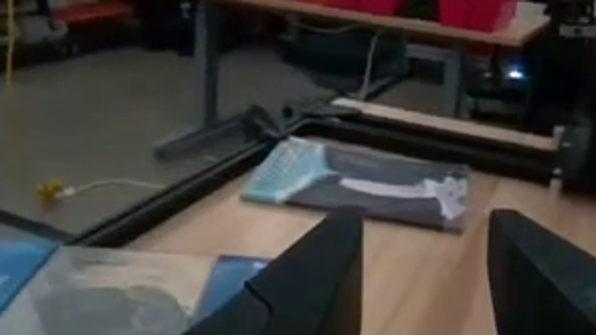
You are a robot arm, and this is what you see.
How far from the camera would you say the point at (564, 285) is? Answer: 0.074m, roughly.
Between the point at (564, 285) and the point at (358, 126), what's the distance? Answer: Estimated: 0.773m.
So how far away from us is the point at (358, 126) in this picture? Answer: 0.843m or so.
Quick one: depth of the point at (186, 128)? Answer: Approximately 3.496m.
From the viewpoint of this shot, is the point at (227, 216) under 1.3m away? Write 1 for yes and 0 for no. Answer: 1
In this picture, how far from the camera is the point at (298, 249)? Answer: It's roughly 0.089m from the lens.
